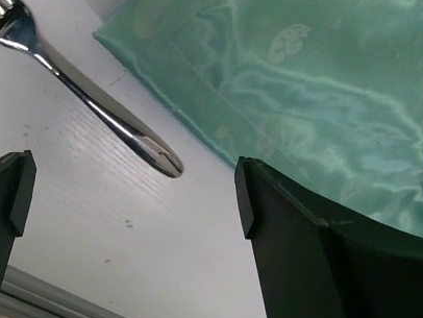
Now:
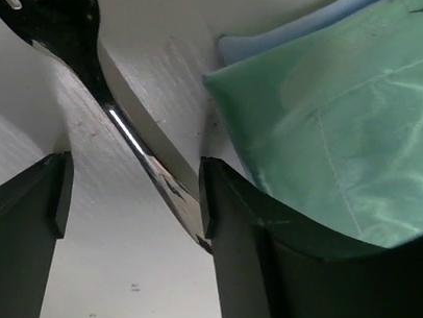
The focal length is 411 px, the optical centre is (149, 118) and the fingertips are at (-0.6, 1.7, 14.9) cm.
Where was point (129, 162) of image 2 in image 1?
[86, 111]
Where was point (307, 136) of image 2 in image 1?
[171, 57]
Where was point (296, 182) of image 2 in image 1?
[182, 91]
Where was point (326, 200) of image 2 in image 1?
[212, 105]
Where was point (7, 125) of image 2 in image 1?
[5, 103]
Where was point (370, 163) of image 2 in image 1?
[226, 70]
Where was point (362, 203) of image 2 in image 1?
[237, 100]
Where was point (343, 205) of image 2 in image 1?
[227, 105]
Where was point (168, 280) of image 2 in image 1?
[151, 212]
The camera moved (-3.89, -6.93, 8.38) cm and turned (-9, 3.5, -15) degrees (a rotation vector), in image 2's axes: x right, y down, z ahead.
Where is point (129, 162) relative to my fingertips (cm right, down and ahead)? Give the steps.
In image 1: (86, 111)
Lens distortion: small
Without the rotation = (86, 111) rotated by (9, -3.5, 15) degrees = (72, 26)
Shift in y = 26 - 162 = -136 px
Pixels from centre = 26 - 118 = -92 px
Depth = (focal length * move down - pixels from centre * move ahead) / shift = (411 * (-6.93) - (-92) * 8.38) / (-136) = (-2848.23 - (-770.96)) / (-136) = -2077.27 / (-136) = 15.3 cm
Right of the camera = (x - centre x) * depth / focal length = (129 - 149) * 15.3 / 411 = -0.7 cm
Down from the camera = (y - centre y) * depth / focal length = (162 - 118) * 15.3 / 411 = 1.6 cm
Offset = (right, down, depth) - fingertips = (-0.7, 1.6, 15.3) - (-0.6, 1.7, 14.9) = (-0.1, -0.1, 0.4) cm
Would the fingertips close on that exact spot? yes
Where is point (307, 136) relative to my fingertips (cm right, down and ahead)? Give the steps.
In image 1: (171, 57)
Lens distortion: small
Without the rotation = (171, 57) rotated by (9, -3.5, 15) degrees = (171, -5)
Shift in y = -5 - 136 = -141 px
Pixels from centre = -5 - 118 = -123 px
Depth = (focal length * move down - pixels from centre * move ahead) / shift = (411 * (-6.93) - (-123) * 8.38) / (-141) = (-2848.23 - (-1030.74)) / (-141) = -1817.49 / (-141) = 12.9 cm
Right of the camera = (x - centre x) * depth / focal length = (307 - 149) * 12.9 / 411 = 5.0 cm
Down from the camera = (y - centre y) * depth / focal length = (136 - 118) * 12.9 / 411 = 0.6 cm
Offset = (right, down, depth) - fingertips = (5.0, 0.6, 12.9) - (-0.6, 1.7, 14.9) = (5.6, -1.1, -2.0) cm
Would the fingertips close on that exact spot? no
